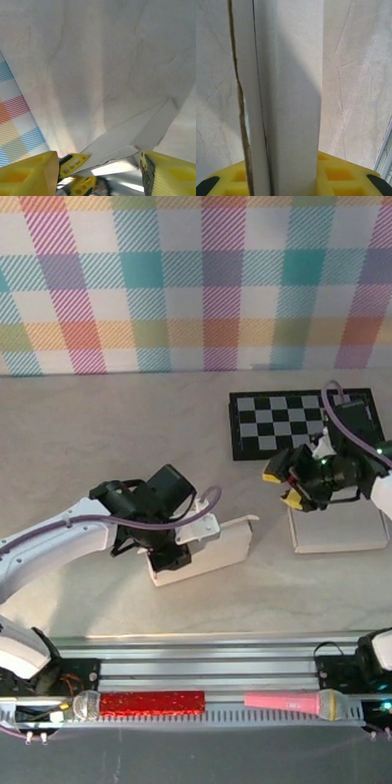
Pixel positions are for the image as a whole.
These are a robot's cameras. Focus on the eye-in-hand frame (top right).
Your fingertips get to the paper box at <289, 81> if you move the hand 1mm left, 54mm up and 18mm back.
